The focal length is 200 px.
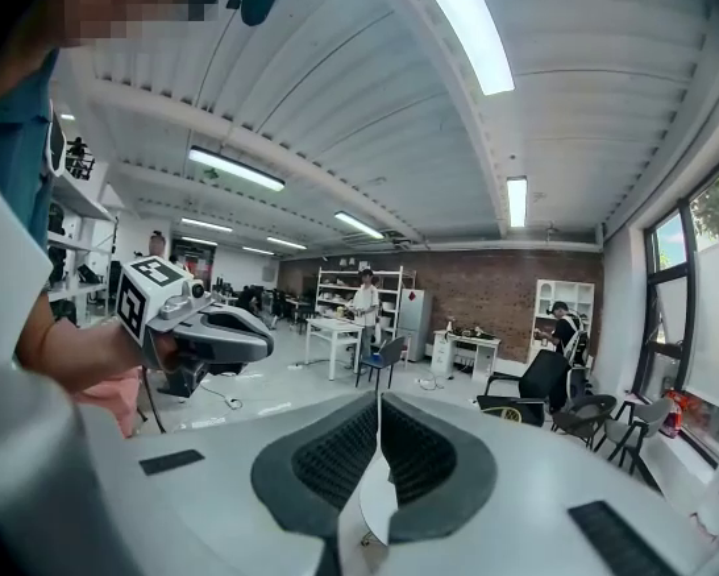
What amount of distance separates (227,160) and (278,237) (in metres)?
4.144

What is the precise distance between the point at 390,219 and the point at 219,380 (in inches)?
162.88

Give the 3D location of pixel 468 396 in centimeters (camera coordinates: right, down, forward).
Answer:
(172.3, 174.5, 268.7)

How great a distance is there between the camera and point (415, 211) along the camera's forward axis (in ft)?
12.318

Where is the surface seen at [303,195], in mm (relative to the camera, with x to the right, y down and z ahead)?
(-1109, -1797, 3677)

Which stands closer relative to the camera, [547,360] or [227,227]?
[547,360]

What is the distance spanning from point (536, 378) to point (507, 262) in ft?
10.095

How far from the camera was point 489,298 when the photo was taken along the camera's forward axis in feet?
12.573

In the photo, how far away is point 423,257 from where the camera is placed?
499.1 centimetres

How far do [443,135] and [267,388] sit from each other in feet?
12.489

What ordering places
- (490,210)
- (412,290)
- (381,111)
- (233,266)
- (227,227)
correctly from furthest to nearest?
(233,266)
(227,227)
(412,290)
(490,210)
(381,111)

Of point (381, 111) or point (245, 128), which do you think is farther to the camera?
point (245, 128)

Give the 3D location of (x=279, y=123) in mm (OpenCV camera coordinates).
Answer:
(-943, -1879, 1858)

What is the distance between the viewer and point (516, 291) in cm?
344.4

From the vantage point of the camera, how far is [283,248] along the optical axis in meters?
6.536

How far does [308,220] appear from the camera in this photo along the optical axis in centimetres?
496.0

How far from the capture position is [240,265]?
6082mm

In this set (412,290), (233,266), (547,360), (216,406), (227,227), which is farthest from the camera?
(233,266)

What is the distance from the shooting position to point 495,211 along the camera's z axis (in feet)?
8.711

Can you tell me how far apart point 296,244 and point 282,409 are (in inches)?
203.25

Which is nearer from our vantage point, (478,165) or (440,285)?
(478,165)

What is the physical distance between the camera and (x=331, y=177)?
2.903m

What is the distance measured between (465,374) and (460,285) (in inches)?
79.65
